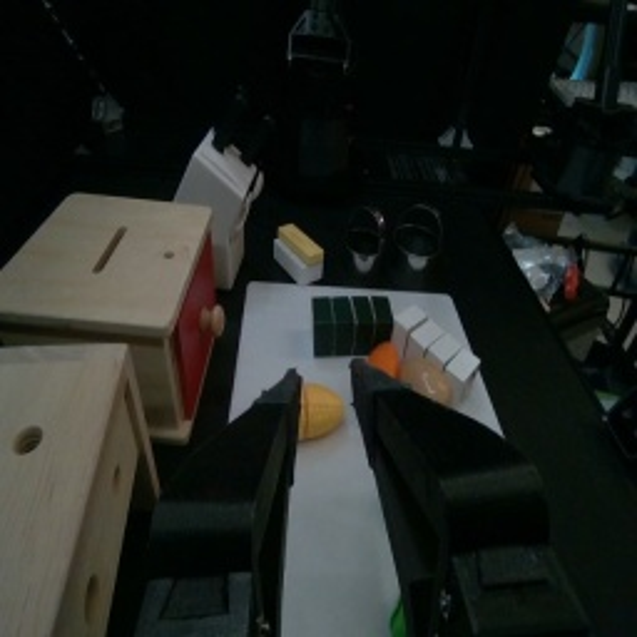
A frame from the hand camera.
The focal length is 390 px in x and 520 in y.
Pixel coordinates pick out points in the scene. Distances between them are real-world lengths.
**Question:** Can you measure the spot at (590, 145) to the spot at (334, 255)?
**Answer:** The distance separating the spot at (590, 145) and the spot at (334, 255) is roughly 16.3 inches.

**Question:** Tell me the distance from the viewpoint to the spot at (571, 431).
**Answer:** The z-distance from the camera to the spot at (571, 431) is 14.9 inches.

**Question:** how far is it the spot at (334, 180) to the spot at (242, 110)
**Answer:** The direct distance between the spot at (334, 180) and the spot at (242, 110) works out to 8.8 inches.

